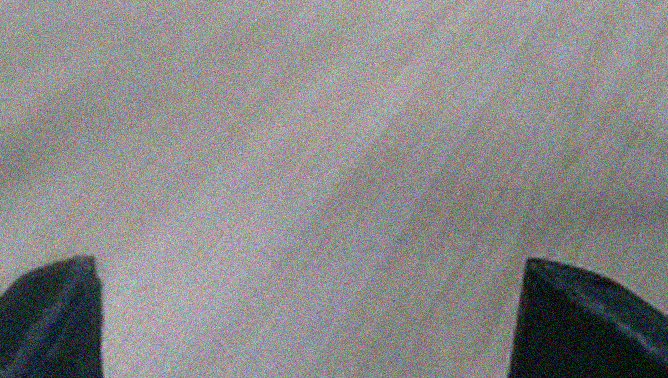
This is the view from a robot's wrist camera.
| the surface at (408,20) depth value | 13.4 inches. |
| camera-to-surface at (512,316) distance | 8.3 inches. |
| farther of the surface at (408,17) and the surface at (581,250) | The surface at (408,17). |
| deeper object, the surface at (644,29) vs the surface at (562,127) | The surface at (644,29). |
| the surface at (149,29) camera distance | 12.4 inches. |
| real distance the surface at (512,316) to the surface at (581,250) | 1.6 inches. |
